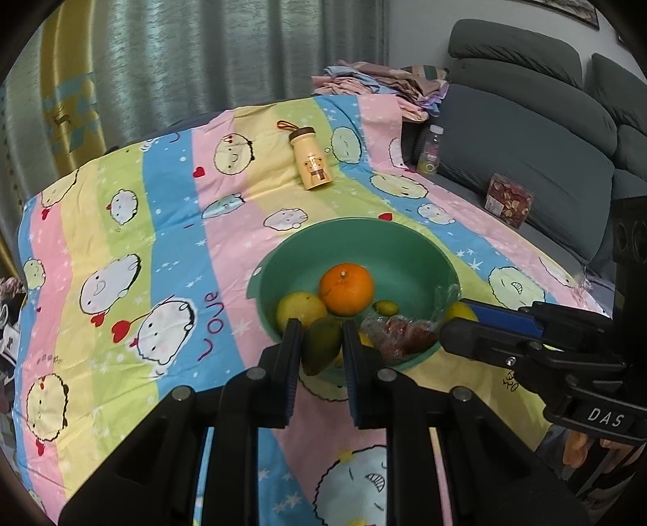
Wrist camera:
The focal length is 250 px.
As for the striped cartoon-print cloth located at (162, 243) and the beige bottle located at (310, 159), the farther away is the beige bottle.
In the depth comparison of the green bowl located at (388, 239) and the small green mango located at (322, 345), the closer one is the small green mango.
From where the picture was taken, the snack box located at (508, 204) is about 47.8 cm away.
